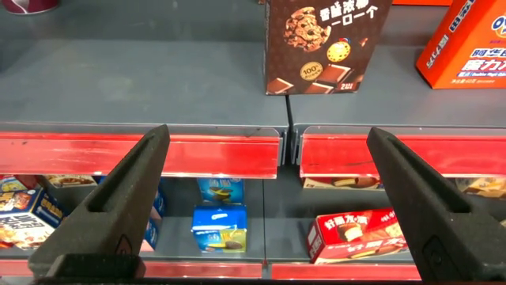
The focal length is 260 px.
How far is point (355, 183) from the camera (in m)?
0.624
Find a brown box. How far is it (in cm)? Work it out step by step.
Pixel: (322, 32)
Endpoints: (266, 47), (373, 47)
Apparent span = 373 − 266 = 107 px
Physical span ≈ 9.0 cm
Depth = focal length × physical span / apparent span = 260 × 9.0 / 107 = 21.9 cm
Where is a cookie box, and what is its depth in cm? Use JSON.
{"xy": [350, 236], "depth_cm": 46.8}
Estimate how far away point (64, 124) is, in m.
0.225
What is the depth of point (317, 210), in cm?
61.3
